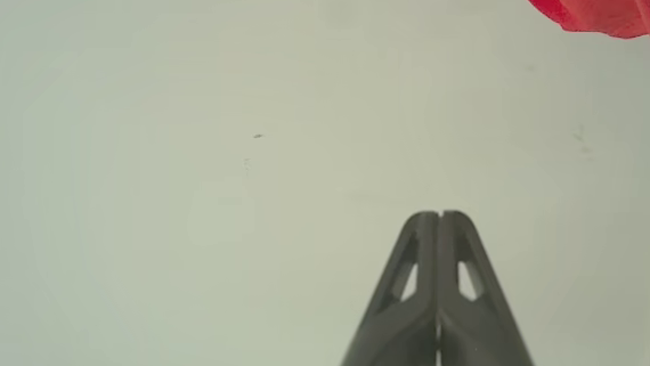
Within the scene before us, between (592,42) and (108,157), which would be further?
(108,157)

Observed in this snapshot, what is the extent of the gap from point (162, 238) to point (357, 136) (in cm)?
27.1

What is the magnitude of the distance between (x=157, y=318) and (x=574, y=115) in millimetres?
590

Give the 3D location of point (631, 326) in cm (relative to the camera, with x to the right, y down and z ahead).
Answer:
(43.6, 20.7, 71.4)

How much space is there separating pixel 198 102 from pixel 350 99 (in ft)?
0.542

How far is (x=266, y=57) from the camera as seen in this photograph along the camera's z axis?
0.640m

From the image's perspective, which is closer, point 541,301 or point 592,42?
point 592,42

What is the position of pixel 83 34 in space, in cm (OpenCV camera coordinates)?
(-24.0, -15.2, 64.9)

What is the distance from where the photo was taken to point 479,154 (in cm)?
65.0

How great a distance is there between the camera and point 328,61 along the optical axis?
0.632 m

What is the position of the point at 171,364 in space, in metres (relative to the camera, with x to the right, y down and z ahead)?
(-0.202, 0.246, 0.807)

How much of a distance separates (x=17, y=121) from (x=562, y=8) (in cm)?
59.1

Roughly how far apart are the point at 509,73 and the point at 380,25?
0.502ft

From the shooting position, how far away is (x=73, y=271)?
761 mm

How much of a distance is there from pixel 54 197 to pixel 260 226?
23.1 cm

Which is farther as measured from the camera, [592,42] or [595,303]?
[595,303]

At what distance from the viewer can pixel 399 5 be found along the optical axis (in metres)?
0.601

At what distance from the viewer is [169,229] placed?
0.729m

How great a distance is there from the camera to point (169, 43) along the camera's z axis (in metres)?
0.645

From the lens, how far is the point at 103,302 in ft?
2.543

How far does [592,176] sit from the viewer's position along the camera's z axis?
0.640 m
